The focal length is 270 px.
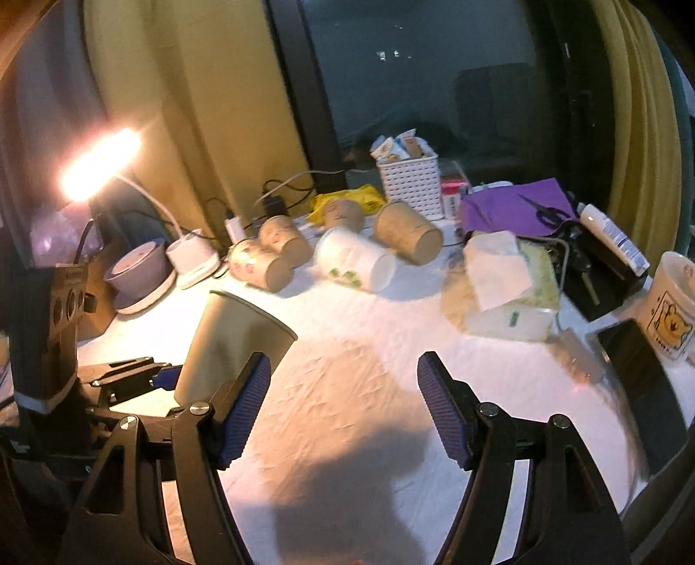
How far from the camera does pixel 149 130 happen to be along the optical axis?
332 mm

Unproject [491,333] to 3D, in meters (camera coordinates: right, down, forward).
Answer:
(0.141, 0.046, 0.223)

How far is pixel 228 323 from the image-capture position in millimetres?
150

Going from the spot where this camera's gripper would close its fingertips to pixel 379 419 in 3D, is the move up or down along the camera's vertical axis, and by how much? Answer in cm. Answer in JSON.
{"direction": "down", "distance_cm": 7.4}

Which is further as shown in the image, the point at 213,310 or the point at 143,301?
the point at 143,301

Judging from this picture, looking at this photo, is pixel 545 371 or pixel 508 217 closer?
pixel 545 371

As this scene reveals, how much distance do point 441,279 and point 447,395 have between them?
0.830ft

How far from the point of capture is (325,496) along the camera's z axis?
0.499ft

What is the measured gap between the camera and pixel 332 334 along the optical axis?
0.294 metres

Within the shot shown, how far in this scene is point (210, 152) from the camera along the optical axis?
0.418m

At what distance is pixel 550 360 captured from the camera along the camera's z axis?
0.183m

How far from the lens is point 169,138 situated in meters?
0.362

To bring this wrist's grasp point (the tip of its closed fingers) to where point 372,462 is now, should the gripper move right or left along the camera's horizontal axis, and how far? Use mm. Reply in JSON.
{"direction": "right", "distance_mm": 21}

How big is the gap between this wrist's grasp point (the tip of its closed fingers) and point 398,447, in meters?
0.107

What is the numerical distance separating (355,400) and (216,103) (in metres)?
0.508

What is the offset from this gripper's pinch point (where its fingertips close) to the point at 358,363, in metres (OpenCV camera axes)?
(0.014, 0.040, 0.122)

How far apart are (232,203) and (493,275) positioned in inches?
18.53

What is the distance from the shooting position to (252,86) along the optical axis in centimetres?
35.4

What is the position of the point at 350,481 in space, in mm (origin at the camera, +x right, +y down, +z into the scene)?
(5, 146, 159)

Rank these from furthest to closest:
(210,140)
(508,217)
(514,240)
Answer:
(210,140) > (508,217) > (514,240)

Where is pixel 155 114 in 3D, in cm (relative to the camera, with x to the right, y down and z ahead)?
(-34.2, -30.9, 32.0)

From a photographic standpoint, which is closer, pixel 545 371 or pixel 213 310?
pixel 213 310

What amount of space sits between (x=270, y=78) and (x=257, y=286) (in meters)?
0.363

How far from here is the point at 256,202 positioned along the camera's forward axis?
467 millimetres

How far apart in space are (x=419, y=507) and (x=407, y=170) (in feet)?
1.441

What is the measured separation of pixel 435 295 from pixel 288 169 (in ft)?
1.197

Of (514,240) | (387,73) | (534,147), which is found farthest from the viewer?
(534,147)
